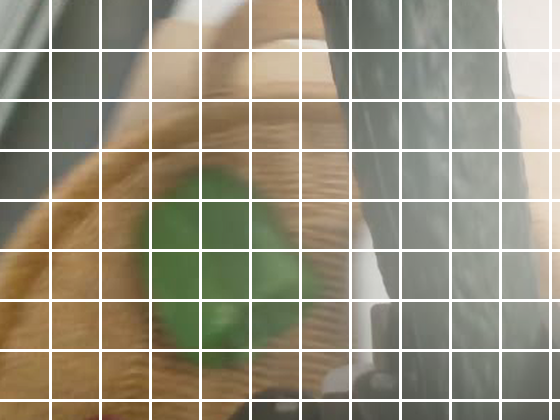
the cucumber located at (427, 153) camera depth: 15 cm.
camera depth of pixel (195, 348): 36 cm.
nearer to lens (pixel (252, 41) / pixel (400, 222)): Pixel (400, 222).
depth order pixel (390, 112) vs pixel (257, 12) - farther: Pixel (257, 12).
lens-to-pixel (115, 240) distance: 40 cm.
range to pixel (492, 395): 15 cm.
